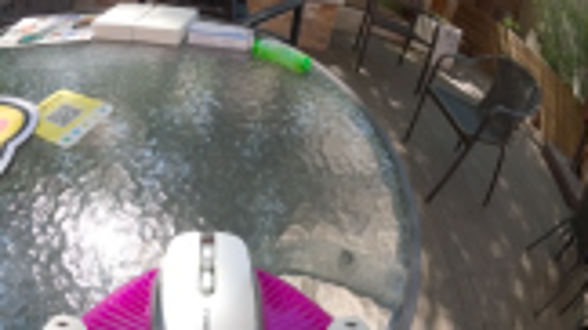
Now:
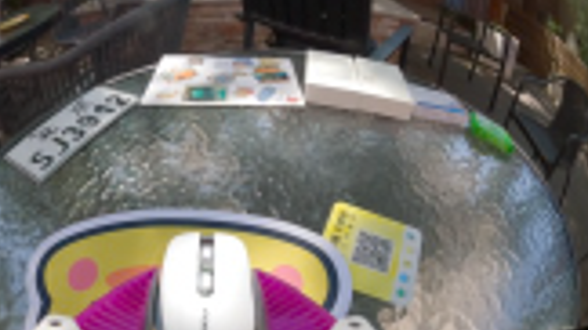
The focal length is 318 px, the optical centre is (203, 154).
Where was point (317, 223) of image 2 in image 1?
[41, 99]
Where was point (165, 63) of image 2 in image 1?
[22, 23]
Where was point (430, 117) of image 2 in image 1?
[204, 43]
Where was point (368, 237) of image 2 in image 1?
[69, 107]
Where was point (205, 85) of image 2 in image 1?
[35, 33]
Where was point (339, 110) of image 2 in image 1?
[118, 41]
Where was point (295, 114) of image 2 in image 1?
[81, 45]
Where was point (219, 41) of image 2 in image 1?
hidden
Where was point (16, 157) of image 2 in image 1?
out of view
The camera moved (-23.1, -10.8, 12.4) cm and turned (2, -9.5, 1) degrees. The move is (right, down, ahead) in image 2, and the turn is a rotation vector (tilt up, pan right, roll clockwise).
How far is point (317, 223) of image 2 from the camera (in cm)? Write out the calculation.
Same point in image 1: (41, 99)
Lens distortion: too large to triangulate
Estimated depth ≈ 24.9 cm
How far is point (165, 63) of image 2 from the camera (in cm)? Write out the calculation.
Same point in image 1: (22, 23)
Lens distortion: too large to triangulate
Estimated depth ≈ 49.1 cm
